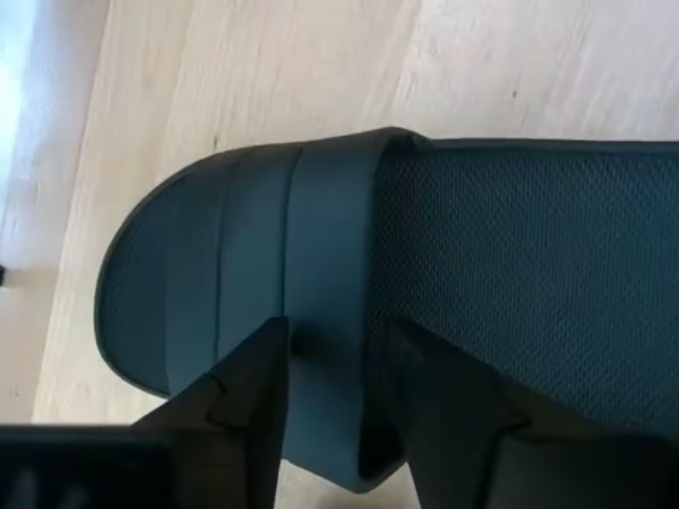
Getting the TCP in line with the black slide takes 2.2 in to the right and 0.7 in up.
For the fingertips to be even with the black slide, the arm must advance 0.6 in.
